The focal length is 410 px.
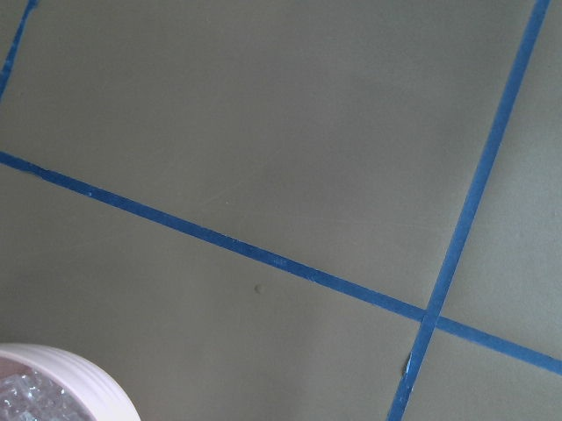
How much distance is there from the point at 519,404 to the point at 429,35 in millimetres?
285

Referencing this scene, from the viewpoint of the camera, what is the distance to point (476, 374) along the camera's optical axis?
0.299 meters

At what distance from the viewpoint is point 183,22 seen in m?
0.337

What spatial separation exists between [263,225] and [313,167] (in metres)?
0.060

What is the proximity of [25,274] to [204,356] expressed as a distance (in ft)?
0.544

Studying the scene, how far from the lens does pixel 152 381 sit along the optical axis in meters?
0.323

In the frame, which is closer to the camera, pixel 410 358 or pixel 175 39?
pixel 410 358

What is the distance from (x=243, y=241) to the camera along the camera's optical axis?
12.69 inches

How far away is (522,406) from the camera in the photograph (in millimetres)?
294

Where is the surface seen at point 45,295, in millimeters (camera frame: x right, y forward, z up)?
(-196, 336, -71)

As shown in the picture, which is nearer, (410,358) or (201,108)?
(410,358)

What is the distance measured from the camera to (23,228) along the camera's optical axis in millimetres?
341

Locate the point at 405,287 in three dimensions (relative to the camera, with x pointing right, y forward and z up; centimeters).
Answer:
(9.3, 30.7, -5.9)

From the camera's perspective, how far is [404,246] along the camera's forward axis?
309 mm

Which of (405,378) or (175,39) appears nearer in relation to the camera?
(405,378)

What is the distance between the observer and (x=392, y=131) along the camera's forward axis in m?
0.315

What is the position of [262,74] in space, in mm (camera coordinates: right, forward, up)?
(-16, 328, 109)

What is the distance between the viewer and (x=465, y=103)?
12.21 inches

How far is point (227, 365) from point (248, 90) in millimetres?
219

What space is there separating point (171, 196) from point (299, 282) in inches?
4.88

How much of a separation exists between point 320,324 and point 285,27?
23.8 centimetres
